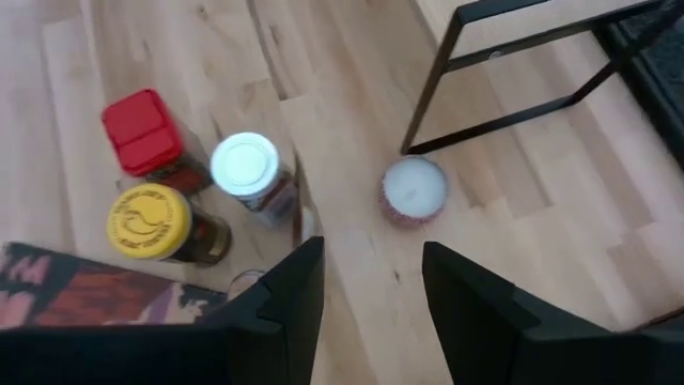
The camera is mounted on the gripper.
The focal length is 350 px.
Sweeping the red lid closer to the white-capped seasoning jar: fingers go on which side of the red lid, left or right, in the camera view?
Left
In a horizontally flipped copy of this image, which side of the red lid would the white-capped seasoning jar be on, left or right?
Left
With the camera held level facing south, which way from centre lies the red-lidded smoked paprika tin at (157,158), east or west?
East
